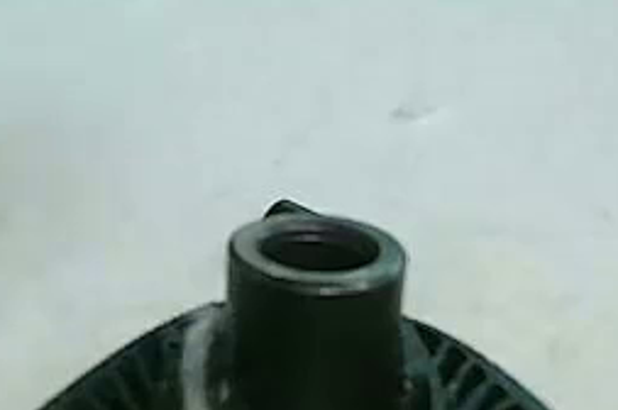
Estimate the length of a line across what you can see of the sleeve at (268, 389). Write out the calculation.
Physical size ≈ 2.5 cm
Edge pixels: (185, 385), (402, 396)
Size in pixels = √((402 - 185)² + (396 - 385)²) = 217 px
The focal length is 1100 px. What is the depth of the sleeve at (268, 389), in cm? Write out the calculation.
Distance from the camera = focal length × physical size / size in pixels = 1100 × 2.5 / 217 = 12.7 cm
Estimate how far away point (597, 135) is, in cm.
34.5
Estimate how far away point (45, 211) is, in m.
0.31
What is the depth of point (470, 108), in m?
0.35
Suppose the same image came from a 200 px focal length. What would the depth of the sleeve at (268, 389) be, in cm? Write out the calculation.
Distance from the camera = focal length × physical size / size in pixels = 200 × 2.5 / 217 = 2.3 cm
